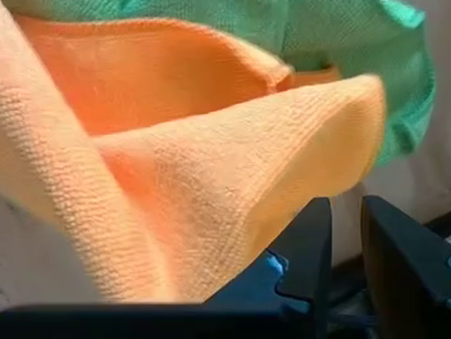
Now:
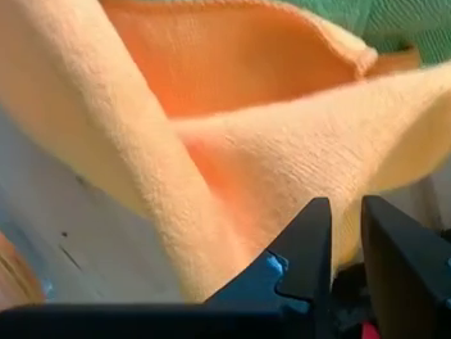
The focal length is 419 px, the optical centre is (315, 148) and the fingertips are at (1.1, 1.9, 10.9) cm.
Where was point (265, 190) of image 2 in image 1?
[181, 195]
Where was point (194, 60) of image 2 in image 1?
[116, 80]
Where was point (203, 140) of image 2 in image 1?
[120, 152]
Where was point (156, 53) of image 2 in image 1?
[80, 73]
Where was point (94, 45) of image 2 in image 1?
[8, 62]
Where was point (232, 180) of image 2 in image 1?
[149, 188]
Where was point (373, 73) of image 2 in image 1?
[287, 88]
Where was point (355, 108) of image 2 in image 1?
[263, 116]
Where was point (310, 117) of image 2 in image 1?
[222, 126]
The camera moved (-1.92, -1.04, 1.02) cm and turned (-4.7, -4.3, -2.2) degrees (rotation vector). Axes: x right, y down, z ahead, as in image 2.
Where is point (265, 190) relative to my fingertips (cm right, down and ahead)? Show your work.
Same point in image 1: (181, 195)
Lens distortion: small
Corrected for the turn = (181, 195) rotated by (4.7, 4.3, 2.2) degrees = (215, 155)
Parallax in x = 215 − 265 = -50 px
Pixels from centre = 215 − 315 = -100 px
Depth = (focal length × move right − pixels from centre × move ahead) / parallax = (419 × (-1.92) − (-100) × 1.02) / (-50) = (-804.48 − (-102)) / (-50) = -702.48 / (-50) = 14.0 cm
Right of the camera = (x − centre x) × depth / focal length = (265 − 315) × 14.0 / 419 = -1.7 cm
Down from the camera = (y − centre y) × depth / focal length = (190 − 148) × 14.0 / 419 = 1.4 cm
Offset = (right, down, depth) − fingertips = (-1.7, 1.4, 14.0) − (1.1, 1.9, 10.9) = (-2.8, -0.5, 3.1) cm
Between the fingers? no
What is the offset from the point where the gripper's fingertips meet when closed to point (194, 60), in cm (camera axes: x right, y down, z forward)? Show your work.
Same point in image 1: (116, 80)
Lens distortion: small
Corrected for the turn = (116, 80) rotated by (4.7, 4.3, 2.2) degrees = (154, 40)
Parallax in x = 154 − 194 = -40 px
Pixels from centre = 154 − 315 = -161 px
Depth = (focal length × move right − pixels from centre × move ahead) / parallax = (419 × (-1.92) − (-161) × 1.02) / (-40) = (-804.48 − (-164.22)) / (-40) = -640.26 / (-40) = 16.0 cm
Right of the camera = (x − centre x) × depth / focal length = (194 − 315) × 16.0 / 419 = -4.6 cm
Down from the camera = (y − centre y) × depth / focal length = (60 − 148) × 16.0 / 419 = -3.4 cm
Offset = (right, down, depth) − fingertips = (-4.6, -3.4, 16.0) − (1.1, 1.9, 10.9) = (-5.7, -5.3, 5.1) cm
Between the fingers? no
